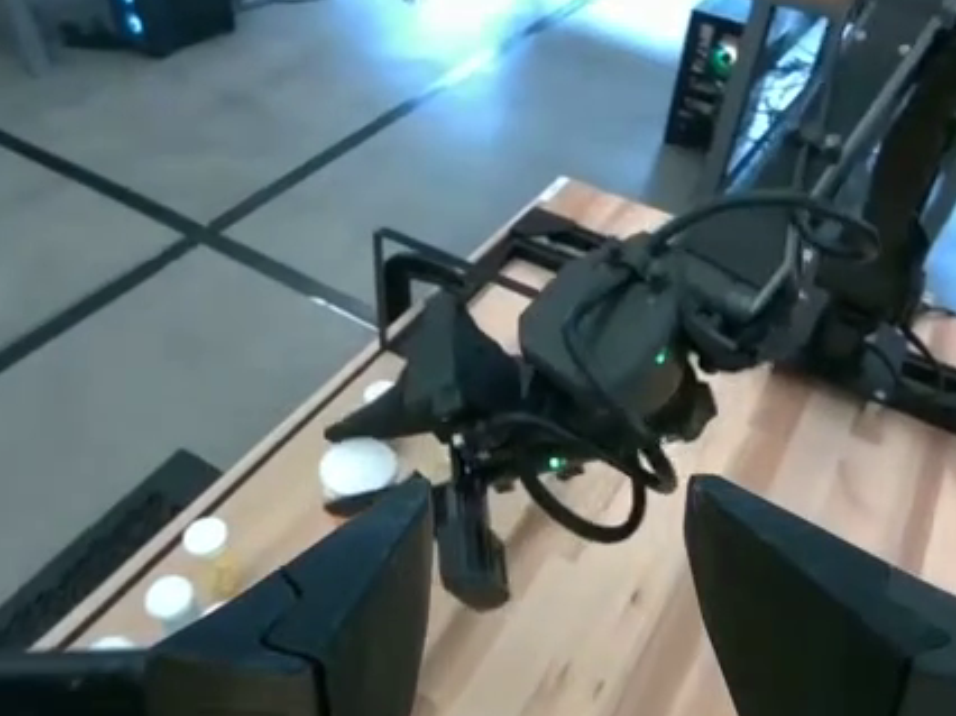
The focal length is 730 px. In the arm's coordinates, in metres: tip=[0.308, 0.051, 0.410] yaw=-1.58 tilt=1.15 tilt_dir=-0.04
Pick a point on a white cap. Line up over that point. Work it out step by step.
White cap: pixel (357, 465)
Where the gripper would land: below the picture
Offset right in the picture: about -0.073 m
Offset up in the picture: about 0.213 m
Picture right, in the arm's axes = (cos(yaw), sin(yaw)) = (cos(-1.58), sin(-1.58)) = (-0.009, -1.000)
Picture up, in the arm's axes = (-sin(yaw), cos(yaw)) = (1.000, -0.009)
Move = offset right * picture right + offset up * picture up = -0.073 * (-0.009, -1.000) + 0.213 * (1.000, -0.009) = (0.214, 0.071) m
New position = tip + move = (0.308, 0.051) + (0.214, 0.071) = (0.522, 0.122) m
Length of the move = sqrt(0.214^2 + 0.071^2) = 0.225 m
Lined up before the move (within 0.02 m)? 0.225 >= 0.02, so no
